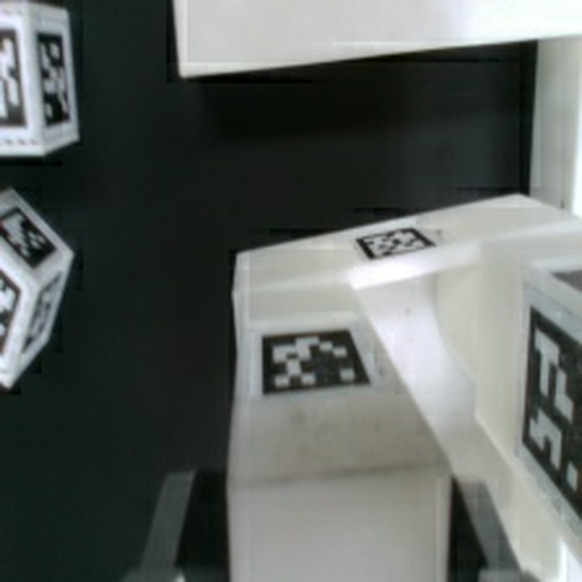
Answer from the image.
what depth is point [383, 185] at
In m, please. 0.192 m
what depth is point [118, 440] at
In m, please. 0.210 m
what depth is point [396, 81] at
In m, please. 0.184 m
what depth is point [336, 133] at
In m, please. 0.187 m
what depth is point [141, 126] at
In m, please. 0.184 m
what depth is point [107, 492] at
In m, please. 0.215 m
